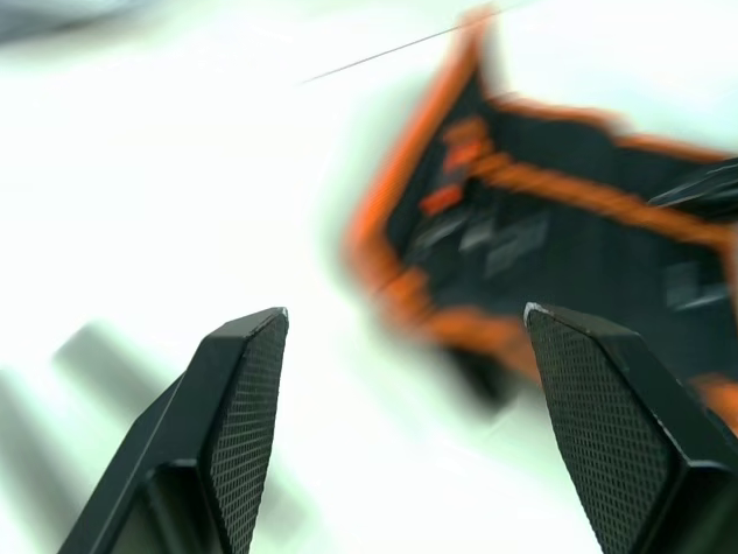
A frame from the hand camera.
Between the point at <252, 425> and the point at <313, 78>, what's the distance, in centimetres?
27.7 cm
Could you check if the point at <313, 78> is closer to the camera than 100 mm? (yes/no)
no
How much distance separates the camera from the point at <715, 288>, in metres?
0.228 m
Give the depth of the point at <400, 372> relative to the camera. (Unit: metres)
0.195 m
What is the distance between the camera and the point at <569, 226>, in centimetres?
23.7 cm
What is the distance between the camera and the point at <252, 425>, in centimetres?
7.5 cm
